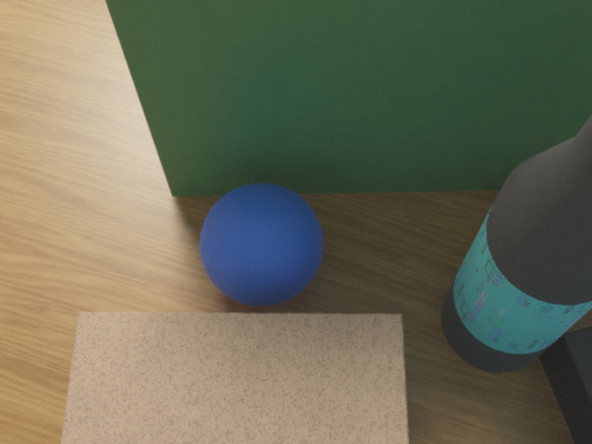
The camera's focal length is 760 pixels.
Quick check: width of the ball?
A. 3.4 centimetres
B. 6.4 centimetres
C. 12.0 centimetres
D. 22.6 centimetres
=> B.
depth of the ball
A. 17.2 centimetres
B. 37.8 centimetres
=> B.
